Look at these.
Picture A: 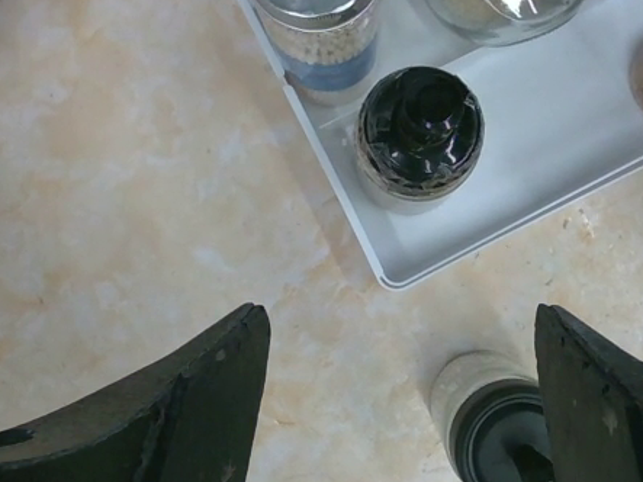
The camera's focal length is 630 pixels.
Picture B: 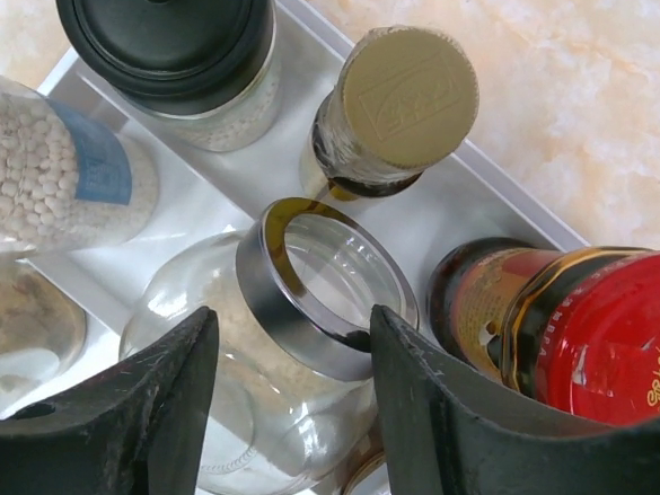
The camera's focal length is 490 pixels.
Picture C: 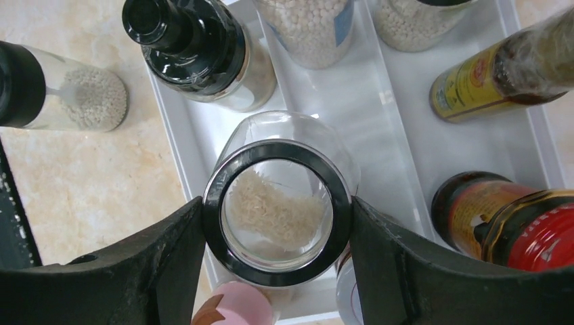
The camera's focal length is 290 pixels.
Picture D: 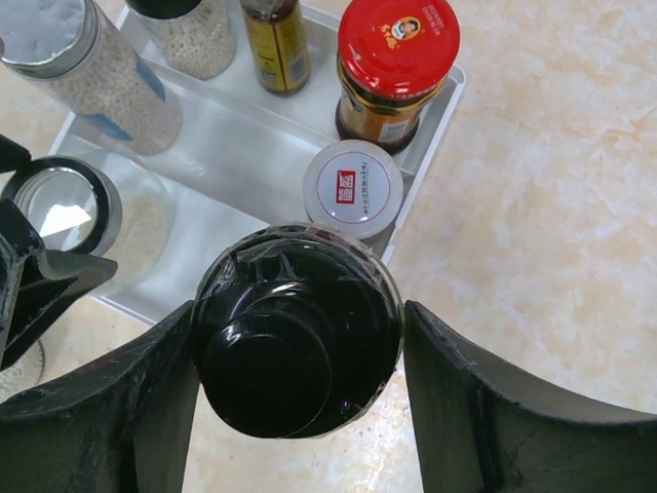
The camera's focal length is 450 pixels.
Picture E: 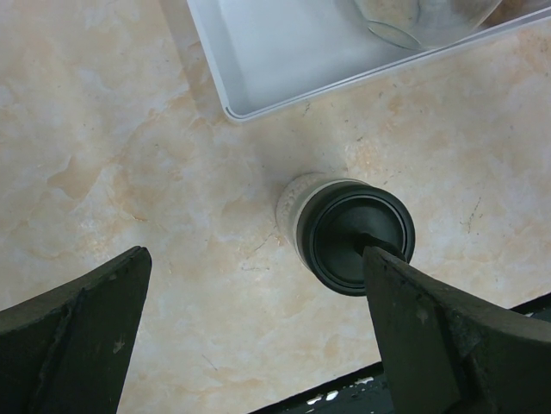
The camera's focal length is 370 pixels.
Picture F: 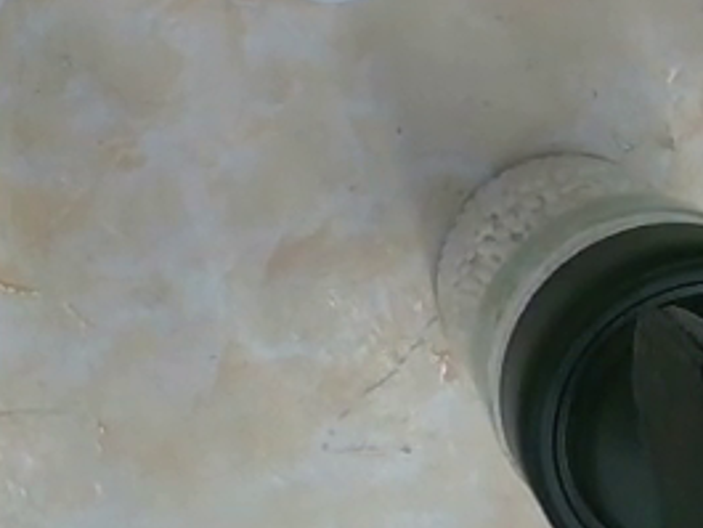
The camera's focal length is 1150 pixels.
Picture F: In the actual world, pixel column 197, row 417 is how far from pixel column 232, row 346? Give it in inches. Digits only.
0.9
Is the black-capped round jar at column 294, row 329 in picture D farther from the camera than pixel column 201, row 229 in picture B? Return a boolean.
False
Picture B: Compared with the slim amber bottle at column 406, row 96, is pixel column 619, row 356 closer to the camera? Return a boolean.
False
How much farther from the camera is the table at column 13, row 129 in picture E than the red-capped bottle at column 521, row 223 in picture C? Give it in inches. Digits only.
5.3
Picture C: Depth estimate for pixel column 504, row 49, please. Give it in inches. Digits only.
5.2
